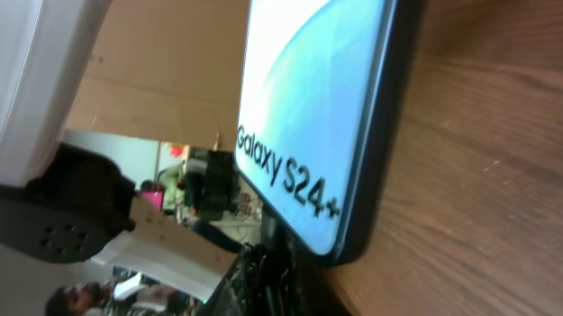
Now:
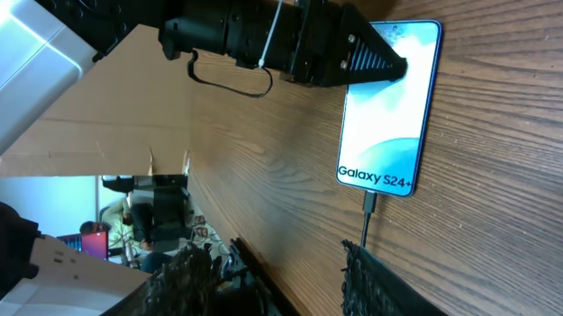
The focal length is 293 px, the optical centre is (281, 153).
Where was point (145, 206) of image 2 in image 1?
[198, 175]
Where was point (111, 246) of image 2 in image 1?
[164, 206]
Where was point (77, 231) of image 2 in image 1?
[138, 188]
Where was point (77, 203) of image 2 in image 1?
[140, 162]
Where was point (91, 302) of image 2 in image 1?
[169, 265]
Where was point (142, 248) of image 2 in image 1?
[191, 213]
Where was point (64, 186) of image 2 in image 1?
[132, 145]
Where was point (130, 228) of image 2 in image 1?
[182, 193]
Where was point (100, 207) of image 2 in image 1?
[159, 169]
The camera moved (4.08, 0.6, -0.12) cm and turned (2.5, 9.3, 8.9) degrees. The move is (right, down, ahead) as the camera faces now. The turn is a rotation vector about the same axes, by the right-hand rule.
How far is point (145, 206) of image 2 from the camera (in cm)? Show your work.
Match in image 1: (198, 175)
Lens distortion: small
With the camera's turn undone = (198, 175) rotated by (-2.5, -9.3, -8.9) degrees = (149, 207)
Disparity in x = 149 - 145 = 4 px, too small to triangulate
Depth by eye ≈ 272.0 cm
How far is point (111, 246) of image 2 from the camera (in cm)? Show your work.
Match in image 1: (164, 206)
Lens distortion: small
With the camera's turn undone = (164, 206) rotated by (-2.5, -9.3, -8.9) degrees = (115, 247)
Disparity in x = 115 - 111 = 4 px, too small to triangulate
Depth by eye ≈ 269.0 cm
